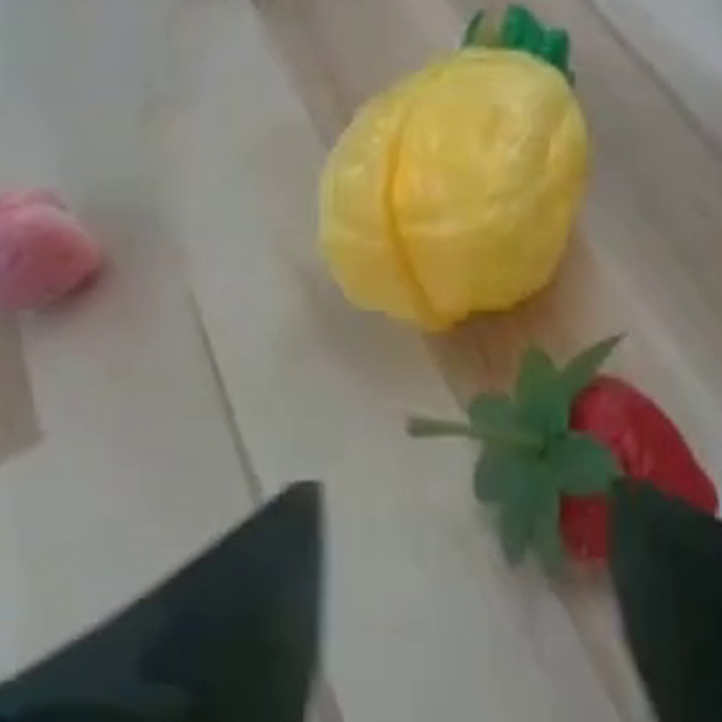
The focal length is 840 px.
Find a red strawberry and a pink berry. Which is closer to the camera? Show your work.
Red strawberry: at (576, 430), depth: about 14.1 cm
Pink berry: at (29, 250), depth: about 18.9 cm
Compare the depths: 14.1 < 18.9
Closer: red strawberry
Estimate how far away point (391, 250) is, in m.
0.152
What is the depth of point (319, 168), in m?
0.206
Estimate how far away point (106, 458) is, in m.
0.183
